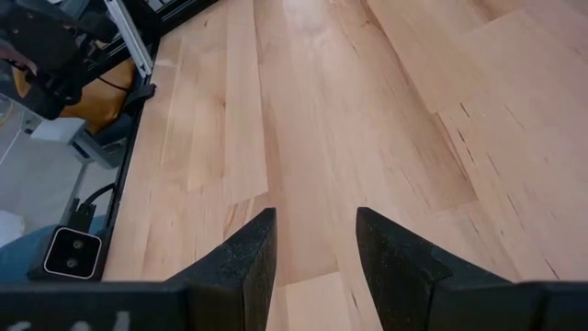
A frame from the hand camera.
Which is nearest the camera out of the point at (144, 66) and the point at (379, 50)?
The point at (379, 50).
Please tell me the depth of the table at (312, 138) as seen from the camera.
Approximately 25.8 centimetres.
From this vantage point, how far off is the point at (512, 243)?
Approximately 15.9 centimetres.
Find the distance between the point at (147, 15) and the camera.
Approximately 51.3 centimetres.
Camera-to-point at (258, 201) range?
Approximately 25.0 centimetres.
